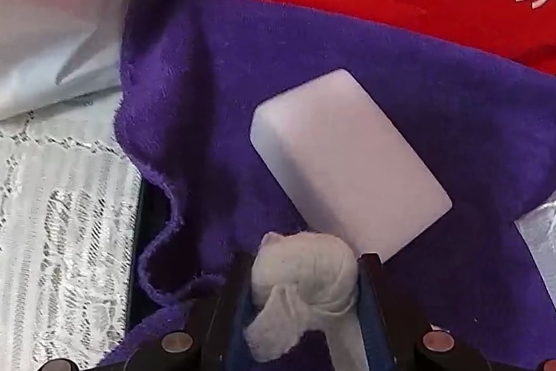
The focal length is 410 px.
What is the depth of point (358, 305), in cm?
10.8
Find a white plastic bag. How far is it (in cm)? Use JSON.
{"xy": [3, 0], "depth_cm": 9.5}
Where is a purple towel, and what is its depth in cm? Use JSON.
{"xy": [497, 131], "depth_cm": 23.1}
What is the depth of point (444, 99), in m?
0.22
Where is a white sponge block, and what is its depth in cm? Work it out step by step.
Location: (325, 140)
Endpoints: (285, 92), (405, 245)
Apparent size = √((405 − 285)² + (245 − 92)²) = 194 px
Physical size ≈ 7.9 cm
Distance from the camera = focal length × physical size ÷ apparent size = 410 × 7.9 ÷ 194 = 16.7 cm
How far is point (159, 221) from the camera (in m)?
0.13
